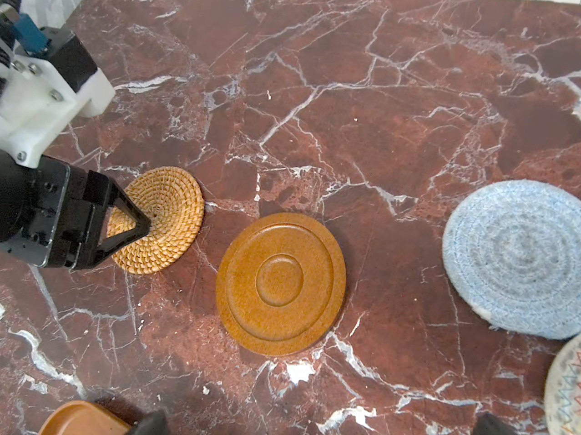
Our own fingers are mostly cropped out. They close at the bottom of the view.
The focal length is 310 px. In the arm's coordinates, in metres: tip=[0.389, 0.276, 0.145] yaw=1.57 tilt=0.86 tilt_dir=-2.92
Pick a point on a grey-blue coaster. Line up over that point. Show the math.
Grey-blue coaster: pixel (529, 246)
Spot straight below the gripper: (360, 398)
Error right in the picture: about 0.124 m
Error up in the picture: about 0.091 m
Picture right, in the arm's axes = (cos(yaw), sin(yaw)) = (cos(1.57), sin(1.57)) = (0.001, 1.000)
Picture up, in the arm's axes = (-sin(yaw), cos(yaw)) = (-1.000, 0.001)
Move = error right * picture right + error up * picture up = 0.124 * (0.001, 1.000) + 0.091 * (-1.000, 0.001) = (-0.091, 0.124) m
Target = tip + move = (0.389, 0.276) + (-0.091, 0.124) = (0.298, 0.400) m
Length of the move = sqrt((-0.091)^2 + 0.124^2) = 0.154 m
Already lined up (within 0.02 m)? 0.154 >= 0.02, so no
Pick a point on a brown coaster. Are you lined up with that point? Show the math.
Brown coaster: pixel (280, 284)
Spot straight below the gripper: (360, 398)
Error right in the picture: about -0.058 m
Error up in the picture: about 0.078 m
Picture right, in the arm's axes = (cos(yaw), sin(yaw)) = (cos(1.57), sin(1.57)) = (0.001, 1.000)
Picture up, in the arm's axes = (-sin(yaw), cos(yaw)) = (-1.000, 0.001)
Move = error right * picture right + error up * picture up = -0.058 * (0.001, 1.000) + 0.078 * (-1.000, 0.001) = (-0.078, -0.058) m
Target = tip + move = (0.389, 0.276) + (-0.078, -0.058) = (0.311, 0.218) m
Length of the move = sqrt((-0.078)^2 + (-0.058)^2) = 0.097 m
Lined up (within 0.02 m)? 0.097 >= 0.02, so no
